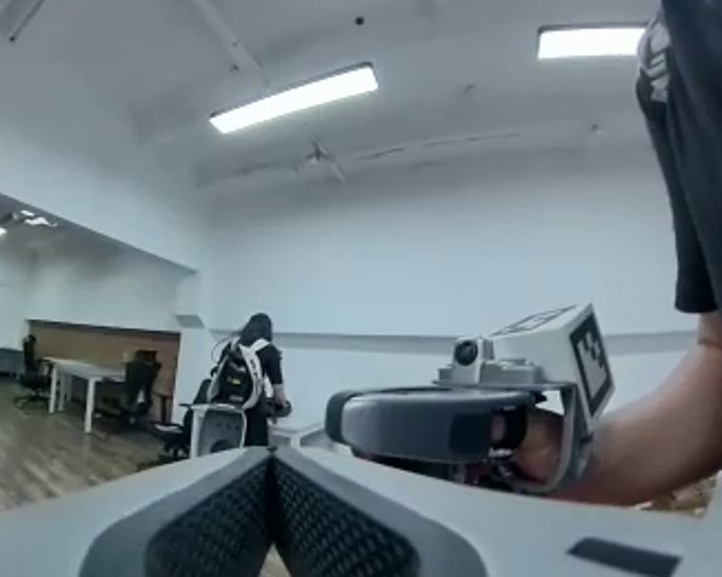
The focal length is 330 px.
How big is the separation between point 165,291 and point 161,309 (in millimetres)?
246

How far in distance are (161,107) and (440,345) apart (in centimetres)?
343.0

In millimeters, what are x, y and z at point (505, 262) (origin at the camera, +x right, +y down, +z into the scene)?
(1277, -220, 2988)

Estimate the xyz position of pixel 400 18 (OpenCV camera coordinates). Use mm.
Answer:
(370, -1823, 1982)

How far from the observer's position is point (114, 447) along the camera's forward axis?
8.936 ft

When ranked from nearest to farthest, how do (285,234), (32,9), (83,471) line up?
(32,9) < (83,471) < (285,234)

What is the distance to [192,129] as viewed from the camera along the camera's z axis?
2.658m

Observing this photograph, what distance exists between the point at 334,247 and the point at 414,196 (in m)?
0.920

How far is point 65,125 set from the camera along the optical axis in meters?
1.890

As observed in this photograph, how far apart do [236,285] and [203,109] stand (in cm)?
186.4

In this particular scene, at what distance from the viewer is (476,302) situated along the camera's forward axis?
2991 mm

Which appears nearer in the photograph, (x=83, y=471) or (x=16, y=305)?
(x=83, y=471)

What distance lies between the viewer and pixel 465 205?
313.4cm

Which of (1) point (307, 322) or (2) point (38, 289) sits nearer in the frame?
(1) point (307, 322)

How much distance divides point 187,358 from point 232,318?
76.1 cm

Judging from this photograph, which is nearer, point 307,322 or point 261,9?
point 261,9

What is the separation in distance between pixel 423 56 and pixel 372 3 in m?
0.551

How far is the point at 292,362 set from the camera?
10.787ft

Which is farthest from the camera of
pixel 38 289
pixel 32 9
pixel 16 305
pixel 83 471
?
pixel 38 289

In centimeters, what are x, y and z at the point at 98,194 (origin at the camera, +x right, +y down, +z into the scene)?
(-222.4, -85.3, 225.7)

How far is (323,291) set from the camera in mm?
3285

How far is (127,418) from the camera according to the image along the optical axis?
3352mm

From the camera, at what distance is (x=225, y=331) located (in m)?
3.454
